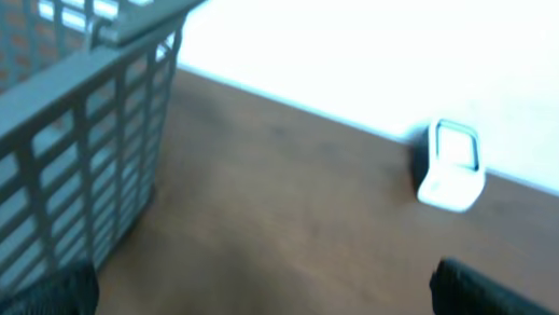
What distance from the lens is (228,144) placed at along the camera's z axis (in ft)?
1.796

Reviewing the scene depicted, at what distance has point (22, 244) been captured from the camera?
17.3 centimetres

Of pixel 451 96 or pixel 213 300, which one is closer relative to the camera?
pixel 213 300

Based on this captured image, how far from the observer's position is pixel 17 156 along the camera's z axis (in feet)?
0.459

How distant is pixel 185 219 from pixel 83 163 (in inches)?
9.33

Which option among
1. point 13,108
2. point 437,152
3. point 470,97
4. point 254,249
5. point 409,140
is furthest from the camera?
point 409,140

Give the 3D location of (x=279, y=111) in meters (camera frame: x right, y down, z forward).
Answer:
(-0.001, -0.084, 0.646)

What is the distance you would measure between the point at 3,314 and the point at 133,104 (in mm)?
190

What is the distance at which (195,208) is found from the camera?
1.447 ft

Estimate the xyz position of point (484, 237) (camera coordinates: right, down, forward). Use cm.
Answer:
(31.0, 12.2, 54.5)

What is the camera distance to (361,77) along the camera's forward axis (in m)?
0.616

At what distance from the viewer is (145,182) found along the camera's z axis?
0.346 metres

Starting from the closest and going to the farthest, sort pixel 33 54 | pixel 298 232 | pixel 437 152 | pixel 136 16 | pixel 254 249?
pixel 136 16
pixel 33 54
pixel 254 249
pixel 298 232
pixel 437 152

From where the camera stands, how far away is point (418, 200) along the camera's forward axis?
22.42 inches

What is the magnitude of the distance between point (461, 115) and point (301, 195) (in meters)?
0.340

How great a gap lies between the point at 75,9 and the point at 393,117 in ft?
1.743

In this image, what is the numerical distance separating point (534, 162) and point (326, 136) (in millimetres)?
390

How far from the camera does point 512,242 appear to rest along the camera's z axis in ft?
1.818

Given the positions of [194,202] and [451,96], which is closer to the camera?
[194,202]

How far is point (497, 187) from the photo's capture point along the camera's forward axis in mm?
654

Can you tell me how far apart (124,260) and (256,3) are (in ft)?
1.423

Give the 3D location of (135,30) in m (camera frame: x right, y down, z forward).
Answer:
(-0.070, -0.061, 0.164)
